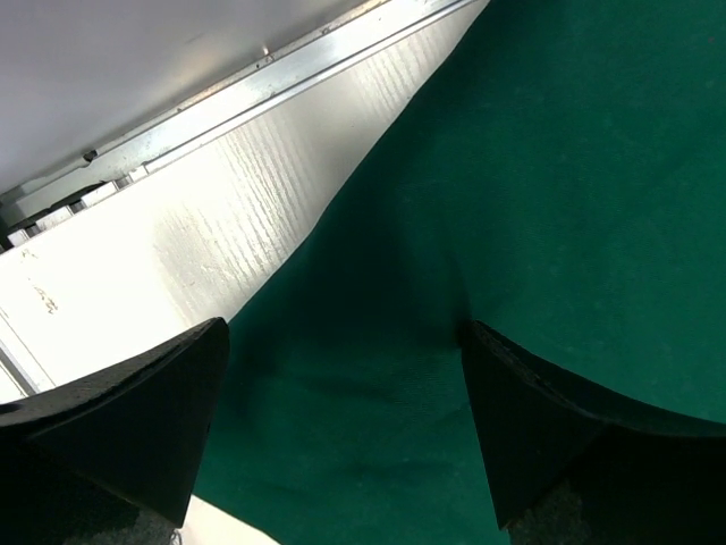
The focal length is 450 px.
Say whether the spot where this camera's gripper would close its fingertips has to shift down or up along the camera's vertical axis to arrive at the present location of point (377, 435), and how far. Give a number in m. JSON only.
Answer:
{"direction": "down", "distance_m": 0.039}

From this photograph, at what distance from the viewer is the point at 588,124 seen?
0.134 metres

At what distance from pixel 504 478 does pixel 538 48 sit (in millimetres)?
117

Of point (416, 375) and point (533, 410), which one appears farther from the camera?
point (416, 375)

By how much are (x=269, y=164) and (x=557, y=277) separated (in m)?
0.133

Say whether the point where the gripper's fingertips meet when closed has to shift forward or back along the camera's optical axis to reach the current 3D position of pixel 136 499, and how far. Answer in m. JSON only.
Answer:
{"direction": "back", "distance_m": 0.058}

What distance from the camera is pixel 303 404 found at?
15.4 centimetres

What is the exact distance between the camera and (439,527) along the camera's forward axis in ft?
0.557

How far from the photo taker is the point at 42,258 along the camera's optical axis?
0.221 m

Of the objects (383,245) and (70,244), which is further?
(70,244)

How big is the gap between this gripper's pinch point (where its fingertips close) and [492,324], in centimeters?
5.0

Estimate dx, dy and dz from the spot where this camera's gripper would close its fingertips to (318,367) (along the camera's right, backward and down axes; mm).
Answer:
(-9, -1, 13)

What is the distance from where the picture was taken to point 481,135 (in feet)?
0.435

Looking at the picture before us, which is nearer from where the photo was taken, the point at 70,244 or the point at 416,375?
the point at 416,375

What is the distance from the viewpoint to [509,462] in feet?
0.345

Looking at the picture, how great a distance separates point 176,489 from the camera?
4.34 inches

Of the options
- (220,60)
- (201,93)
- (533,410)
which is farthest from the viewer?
(201,93)

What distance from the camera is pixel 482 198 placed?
0.138m

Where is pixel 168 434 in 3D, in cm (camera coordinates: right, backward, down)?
(-4.6, -10.6, 3.7)

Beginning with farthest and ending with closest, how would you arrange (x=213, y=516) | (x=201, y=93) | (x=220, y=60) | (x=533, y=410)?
1. (x=213, y=516)
2. (x=201, y=93)
3. (x=220, y=60)
4. (x=533, y=410)

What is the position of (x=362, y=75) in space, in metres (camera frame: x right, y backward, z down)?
(0.001, -0.194, -0.088)

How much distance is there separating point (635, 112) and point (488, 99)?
0.046 meters

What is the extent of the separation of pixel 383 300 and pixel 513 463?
6.2cm

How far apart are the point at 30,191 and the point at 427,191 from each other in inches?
9.06

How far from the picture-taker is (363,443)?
15.8cm

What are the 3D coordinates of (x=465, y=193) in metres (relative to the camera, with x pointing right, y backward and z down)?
(0.032, -0.137, -0.026)

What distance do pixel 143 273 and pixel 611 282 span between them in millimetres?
208
